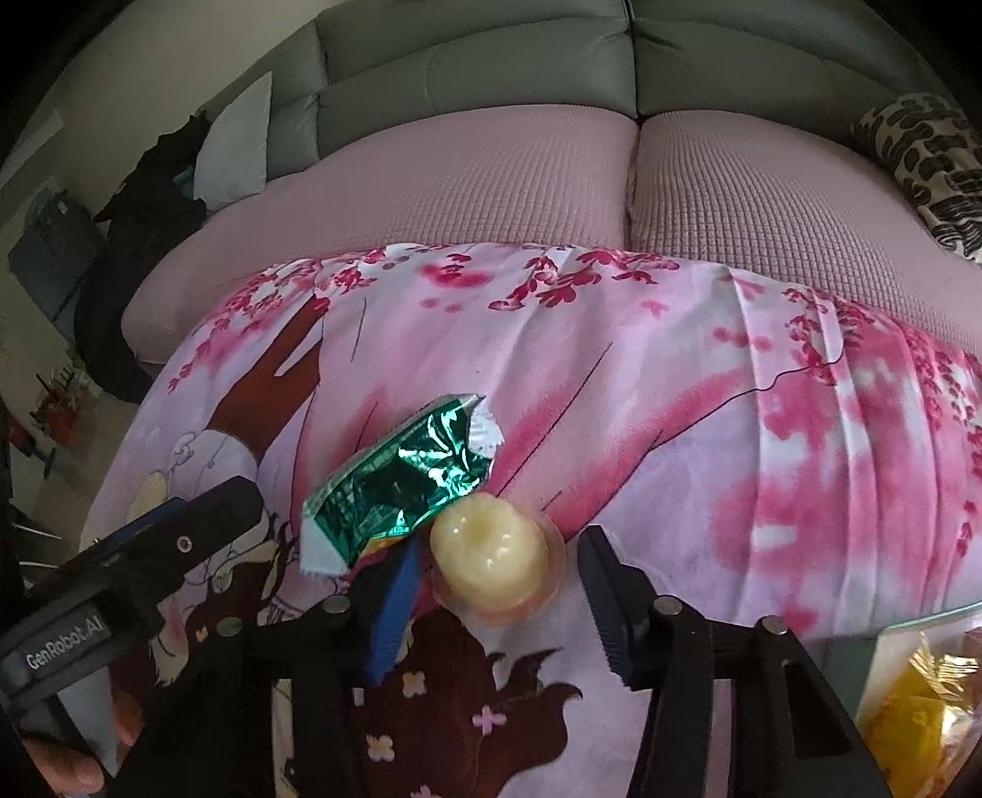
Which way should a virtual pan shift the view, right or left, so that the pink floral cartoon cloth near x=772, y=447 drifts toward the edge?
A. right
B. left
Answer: B.
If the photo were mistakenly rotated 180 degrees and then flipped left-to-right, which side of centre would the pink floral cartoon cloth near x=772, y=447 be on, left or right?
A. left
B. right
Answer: B.
